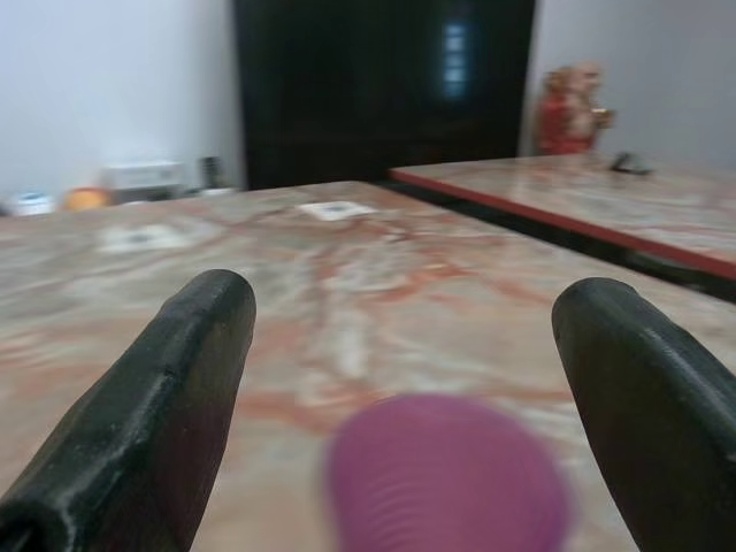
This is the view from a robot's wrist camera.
- Work out how far the surface at (106, 260) is from the camera's viewpoint. Report lengths in millimetres. Just the number.
= 522
- Which lies at a shorter distance from the camera: the surface at (631, 179) or the surface at (649, 331)?
= surface at (649, 331)
- Which is nearest the camera out of the surface at (421, 317) and the surface at (265, 194)?
= surface at (421, 317)
- distance camera the surface at (22, 362)
Report lengths in millimetres. Just the number.
= 333
